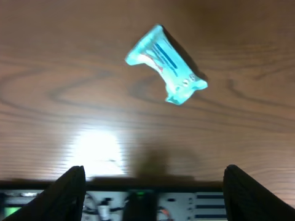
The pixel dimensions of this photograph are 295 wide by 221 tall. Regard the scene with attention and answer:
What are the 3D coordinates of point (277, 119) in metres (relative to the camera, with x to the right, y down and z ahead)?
(0.245, 0.018, 0.362)

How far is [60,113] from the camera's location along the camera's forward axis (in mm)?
349

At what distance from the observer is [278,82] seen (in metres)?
0.351

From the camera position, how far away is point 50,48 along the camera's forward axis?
332 millimetres

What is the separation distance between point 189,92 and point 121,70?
0.393 ft

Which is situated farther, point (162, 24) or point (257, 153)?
point (257, 153)

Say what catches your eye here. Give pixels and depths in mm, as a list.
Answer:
- teal packet (166, 63): 296 mm

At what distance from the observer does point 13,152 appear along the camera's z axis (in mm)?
356

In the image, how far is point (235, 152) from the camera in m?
0.369

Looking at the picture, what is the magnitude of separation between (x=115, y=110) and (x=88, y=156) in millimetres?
95

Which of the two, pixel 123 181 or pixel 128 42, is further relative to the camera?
pixel 123 181

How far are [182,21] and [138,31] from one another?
0.077m

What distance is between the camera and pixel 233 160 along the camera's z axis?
371mm

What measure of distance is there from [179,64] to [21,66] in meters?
0.257

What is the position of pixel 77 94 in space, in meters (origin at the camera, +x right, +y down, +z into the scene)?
(-0.118, -0.027, 0.345)

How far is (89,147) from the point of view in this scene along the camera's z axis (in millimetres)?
359

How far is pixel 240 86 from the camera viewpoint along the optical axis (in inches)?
13.79
